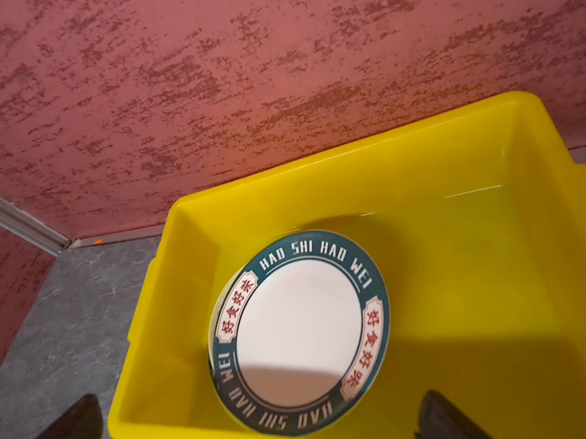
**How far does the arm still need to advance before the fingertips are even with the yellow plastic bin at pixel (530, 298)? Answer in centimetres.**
14.8 cm.

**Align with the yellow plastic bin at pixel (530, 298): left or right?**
Right.

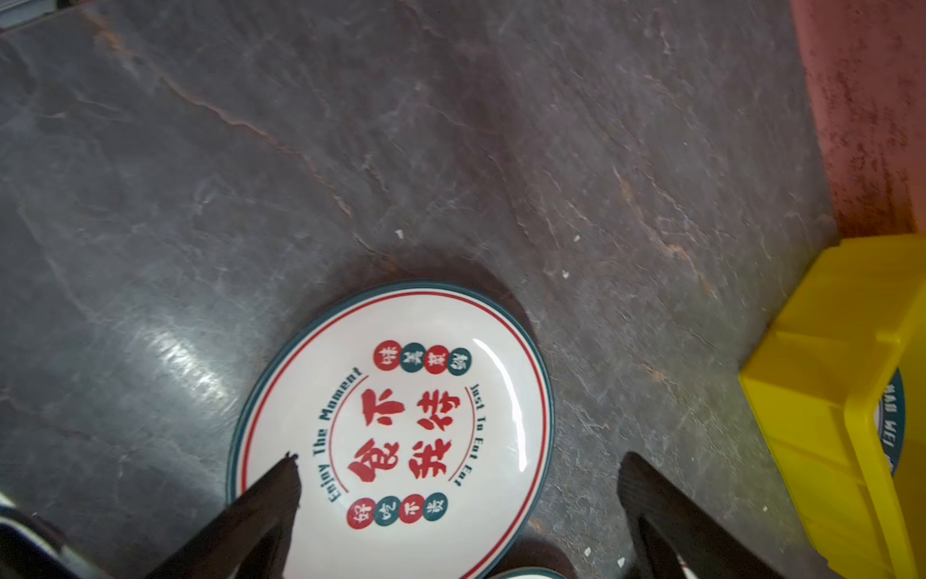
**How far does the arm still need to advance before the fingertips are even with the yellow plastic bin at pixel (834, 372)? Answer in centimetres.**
16.9 cm.

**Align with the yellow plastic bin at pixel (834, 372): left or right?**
Right.

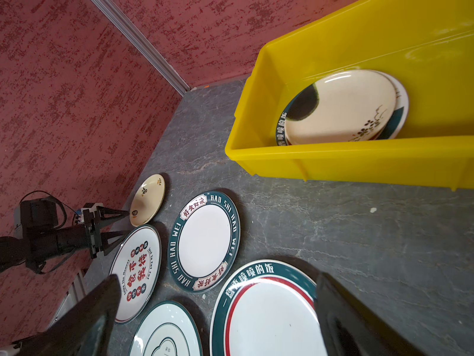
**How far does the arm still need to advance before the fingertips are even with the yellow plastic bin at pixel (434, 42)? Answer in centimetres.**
27.7 cm.

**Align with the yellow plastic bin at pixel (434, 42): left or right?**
Right.

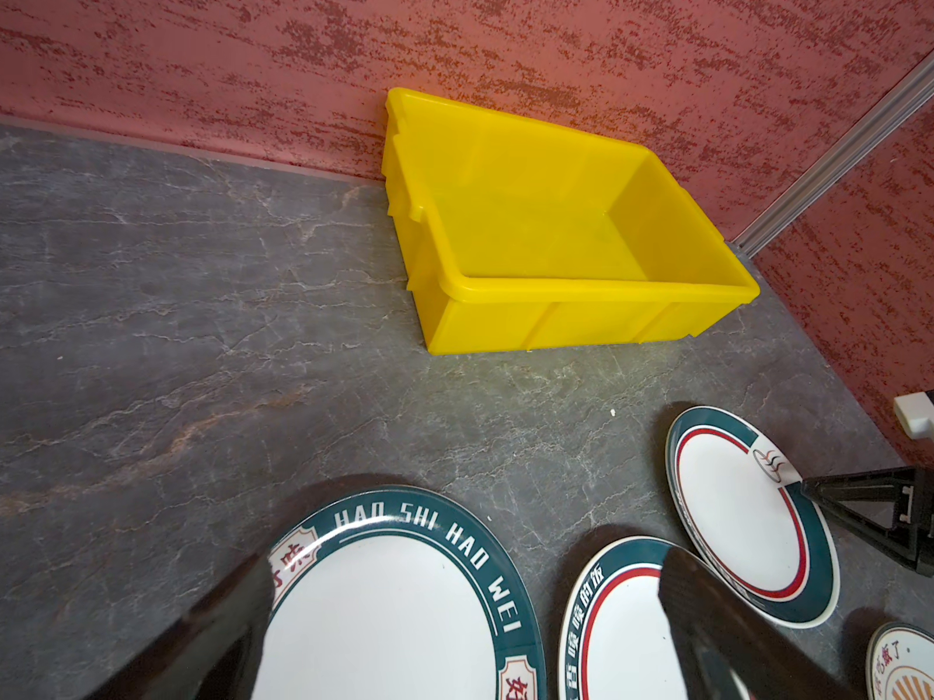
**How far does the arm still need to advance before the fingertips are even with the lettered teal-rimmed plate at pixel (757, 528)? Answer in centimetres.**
19.6 cm.

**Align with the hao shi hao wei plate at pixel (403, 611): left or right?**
Left.

